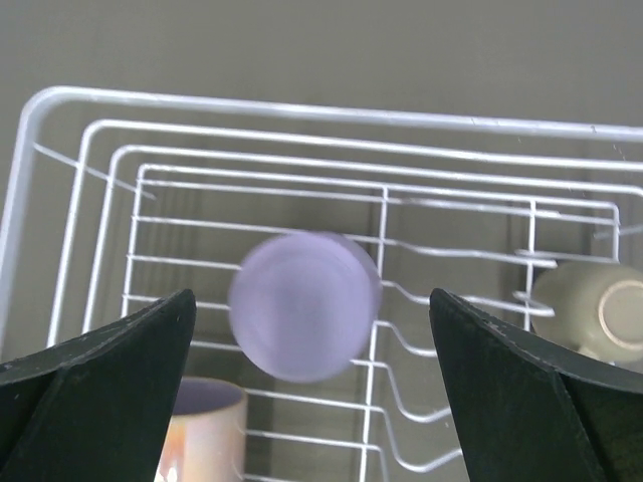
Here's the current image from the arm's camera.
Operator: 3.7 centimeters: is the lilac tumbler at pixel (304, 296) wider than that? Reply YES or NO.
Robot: YES
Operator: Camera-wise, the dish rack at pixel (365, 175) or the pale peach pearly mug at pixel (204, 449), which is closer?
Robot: Between the dish rack at pixel (365, 175) and the pale peach pearly mug at pixel (204, 449), the one that comes first in depth is the pale peach pearly mug.
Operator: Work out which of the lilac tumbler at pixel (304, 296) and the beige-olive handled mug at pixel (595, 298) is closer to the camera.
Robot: For the lilac tumbler at pixel (304, 296) versus the beige-olive handled mug at pixel (595, 298), closer to the camera is the lilac tumbler.
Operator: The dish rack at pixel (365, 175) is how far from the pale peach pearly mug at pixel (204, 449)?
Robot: The vector from the pale peach pearly mug at pixel (204, 449) to the dish rack at pixel (365, 175) has a length of 22.2 centimeters.
